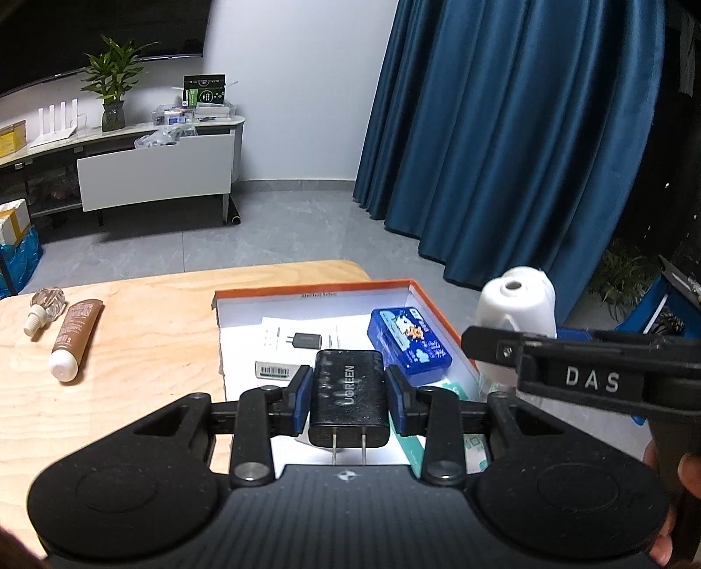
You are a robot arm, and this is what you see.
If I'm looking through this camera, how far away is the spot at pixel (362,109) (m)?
1.537 m.
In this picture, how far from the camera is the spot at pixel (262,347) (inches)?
11.2 in.
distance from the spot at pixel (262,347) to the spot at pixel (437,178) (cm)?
127.0 cm.
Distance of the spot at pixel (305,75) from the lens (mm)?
1314 mm.
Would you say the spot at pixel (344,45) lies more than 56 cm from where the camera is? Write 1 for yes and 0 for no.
1
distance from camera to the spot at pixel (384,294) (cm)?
37.6 cm.
